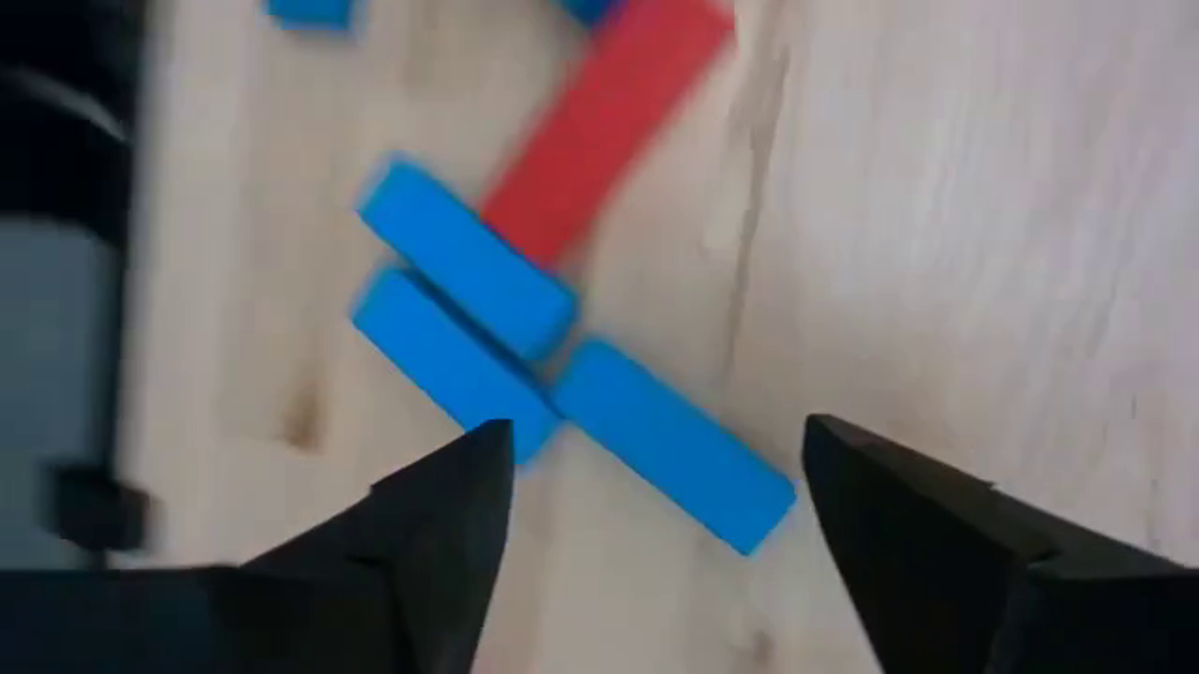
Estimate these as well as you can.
Is the blue block seen at (622, 405) more than 10 millimetres in width?
=> yes
The small rectangular block seen at (510, 296) width? Roughly is fine. Spell it out.
=> twenty-four millimetres
How distant is the red block seen at (660, 40) from the small rectangular block seen at (510, 296)? Roughly is fine. Spell it out.
=> eighty-two millimetres
Depth to the blue block seen at (622, 405), please. Roughly is fine. Spell it out.
=> one hundred seventy-two millimetres
